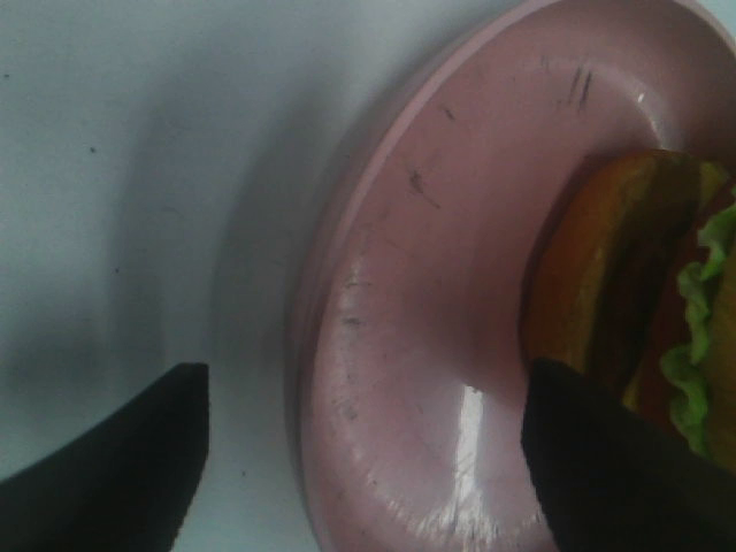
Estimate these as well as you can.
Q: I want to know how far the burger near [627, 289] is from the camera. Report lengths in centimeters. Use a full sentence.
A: The burger near [627, 289] is at a depth of 16.4 centimeters.
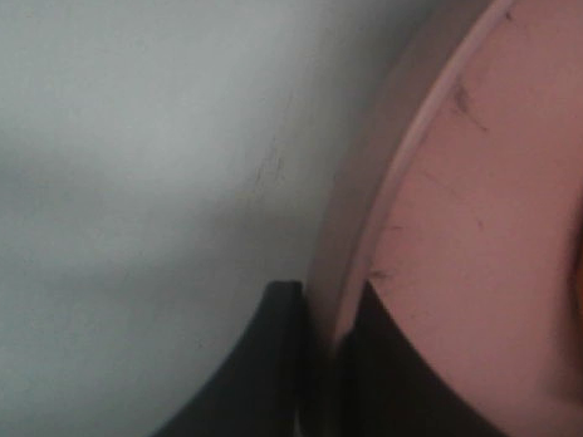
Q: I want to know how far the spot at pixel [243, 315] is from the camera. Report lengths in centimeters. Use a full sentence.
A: The spot at pixel [243, 315] is at a depth of 19.9 centimeters.
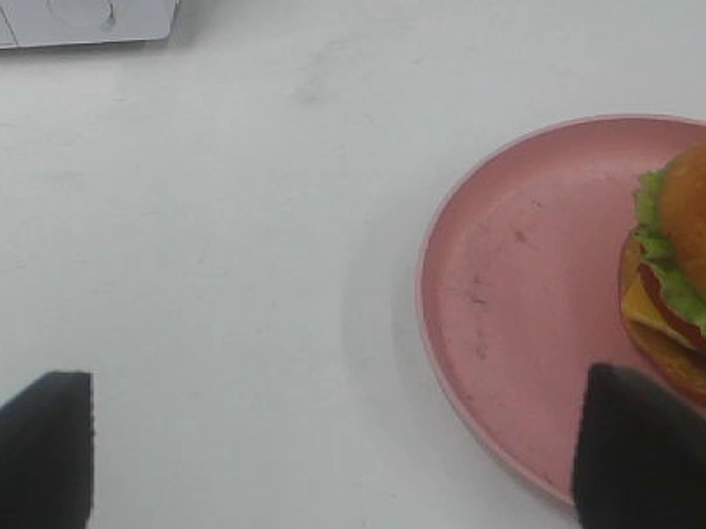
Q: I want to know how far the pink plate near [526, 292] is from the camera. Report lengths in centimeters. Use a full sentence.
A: The pink plate near [526, 292] is at a depth of 40.2 centimeters.
